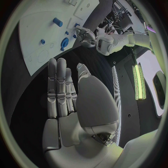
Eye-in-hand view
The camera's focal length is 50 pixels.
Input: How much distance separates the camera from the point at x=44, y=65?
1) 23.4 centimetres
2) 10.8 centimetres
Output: 1
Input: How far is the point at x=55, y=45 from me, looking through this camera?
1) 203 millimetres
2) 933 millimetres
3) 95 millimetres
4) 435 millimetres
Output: 1
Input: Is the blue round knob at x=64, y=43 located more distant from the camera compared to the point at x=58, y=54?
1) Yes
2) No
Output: 2
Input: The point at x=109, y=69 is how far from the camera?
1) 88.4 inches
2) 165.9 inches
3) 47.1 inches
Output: 1
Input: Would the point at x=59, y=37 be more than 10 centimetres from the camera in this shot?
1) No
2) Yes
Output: 2
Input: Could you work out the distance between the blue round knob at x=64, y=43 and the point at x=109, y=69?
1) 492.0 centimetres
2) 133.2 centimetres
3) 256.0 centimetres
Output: 3
